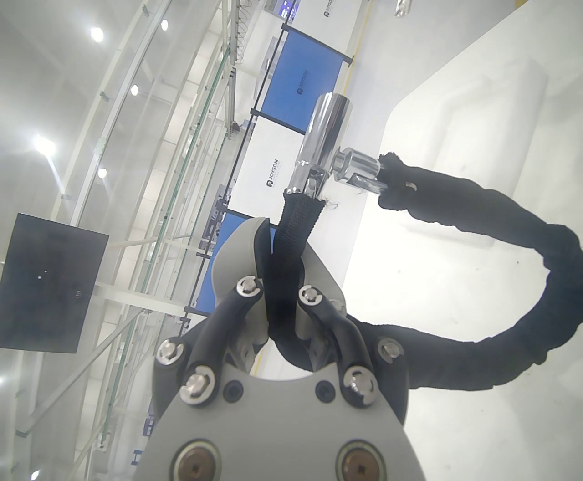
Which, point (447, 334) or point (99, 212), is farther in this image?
point (99, 212)

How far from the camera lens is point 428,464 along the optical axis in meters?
0.250

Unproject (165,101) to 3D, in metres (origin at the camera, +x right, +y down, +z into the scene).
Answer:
(-2.687, -3.192, 4.810)

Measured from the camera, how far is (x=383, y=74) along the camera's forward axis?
2191 millimetres

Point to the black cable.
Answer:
(502, 205)

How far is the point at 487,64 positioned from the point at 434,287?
0.406 meters

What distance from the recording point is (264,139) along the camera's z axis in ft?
9.484

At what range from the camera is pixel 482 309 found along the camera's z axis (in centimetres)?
25.9

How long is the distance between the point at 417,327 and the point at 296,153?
3.037 meters

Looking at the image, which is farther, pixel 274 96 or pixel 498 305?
pixel 274 96

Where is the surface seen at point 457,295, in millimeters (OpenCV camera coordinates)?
(246, 77, 296)

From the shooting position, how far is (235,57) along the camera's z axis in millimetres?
5714

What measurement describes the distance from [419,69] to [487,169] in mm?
2036

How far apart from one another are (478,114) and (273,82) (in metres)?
2.847

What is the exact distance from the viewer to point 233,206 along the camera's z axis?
2952 mm

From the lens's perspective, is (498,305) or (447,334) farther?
(447,334)

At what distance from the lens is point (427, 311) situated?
0.331 meters

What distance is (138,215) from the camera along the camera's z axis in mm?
5235
